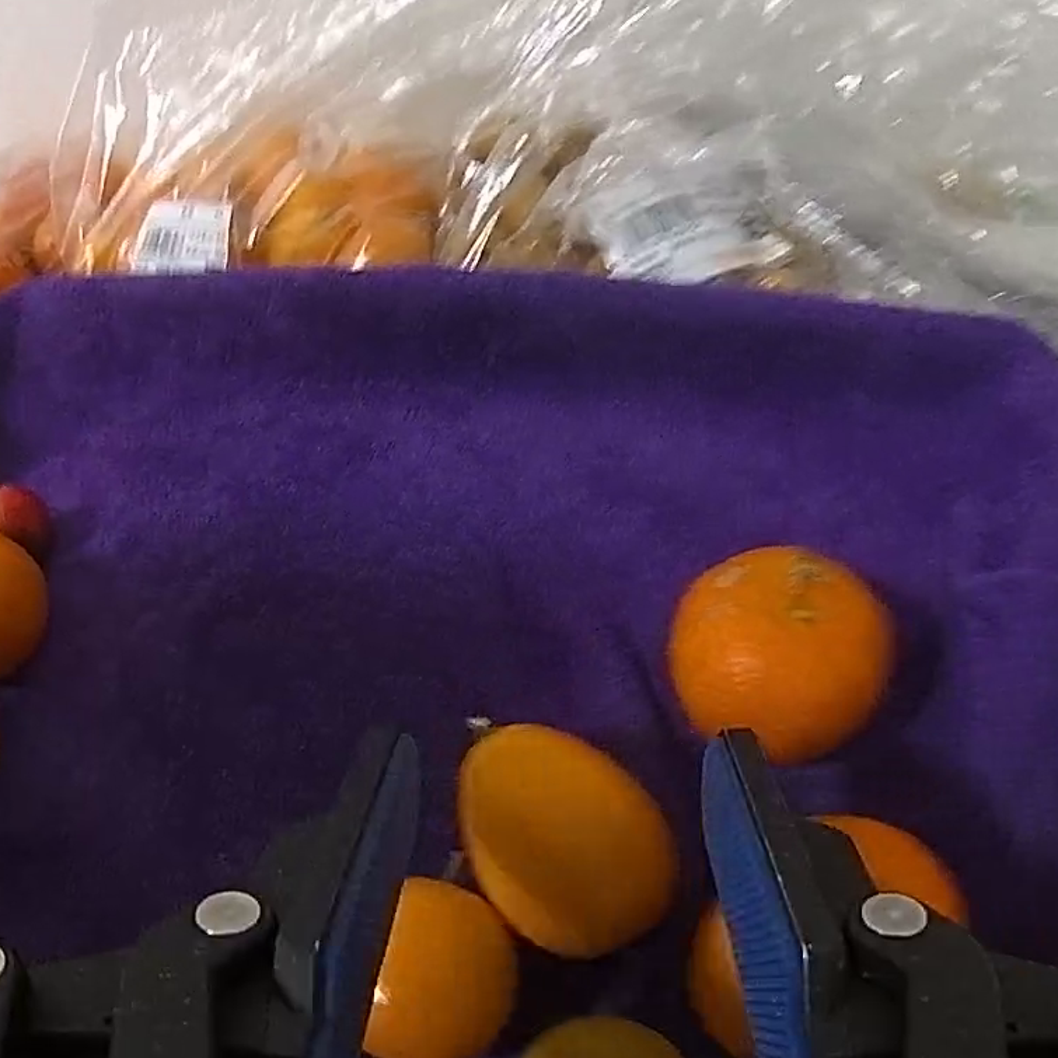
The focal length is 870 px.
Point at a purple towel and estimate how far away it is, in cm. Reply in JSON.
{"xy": [421, 498], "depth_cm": 21.2}
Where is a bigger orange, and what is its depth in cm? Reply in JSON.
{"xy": [779, 643], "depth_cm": 14.4}
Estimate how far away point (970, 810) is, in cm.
14.3
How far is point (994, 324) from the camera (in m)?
0.182
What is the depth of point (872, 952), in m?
0.072
